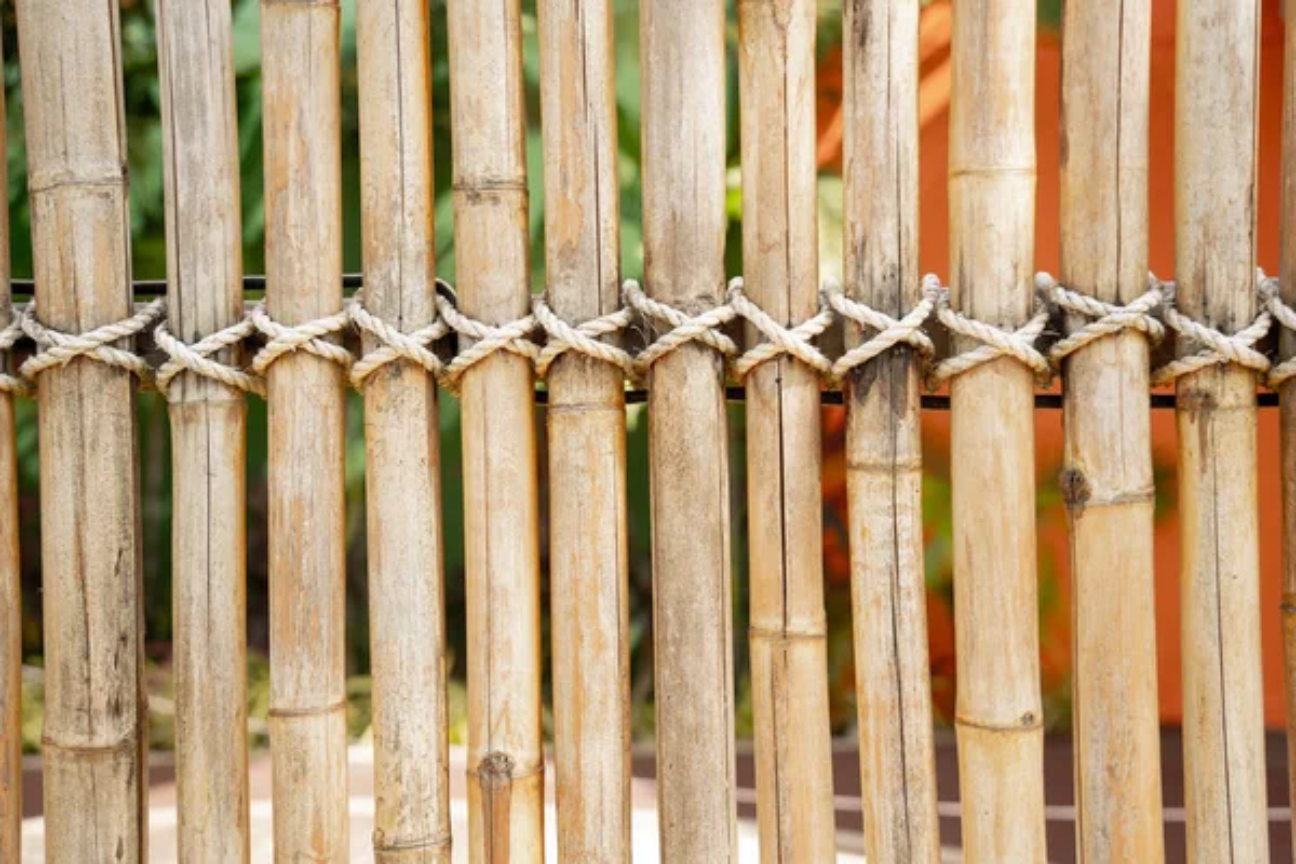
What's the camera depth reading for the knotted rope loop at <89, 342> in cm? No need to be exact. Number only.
115
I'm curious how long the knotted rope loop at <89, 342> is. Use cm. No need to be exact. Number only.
8
